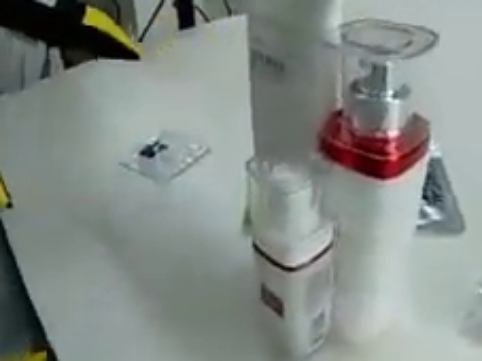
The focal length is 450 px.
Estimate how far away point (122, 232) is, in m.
0.310
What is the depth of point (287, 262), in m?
0.176
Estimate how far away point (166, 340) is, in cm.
23.6
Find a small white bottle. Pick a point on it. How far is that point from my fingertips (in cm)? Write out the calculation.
Where the fingertips would meet: at (334, 344), depth ≈ 12.8 cm
Small white bottle: at (294, 241), depth ≈ 17.3 cm
Ahead = object depth − fingertip depth = 17.3 − 12.8 = 4.5 cm
Right of the fingertips ≈ -1.3 cm
Down from the fingertips ≈ -2.4 cm
Total distance = √(ahead² + right² + down²) = √(4.5² + (-1.3)² + (-2.4)²) = 5.3 cm
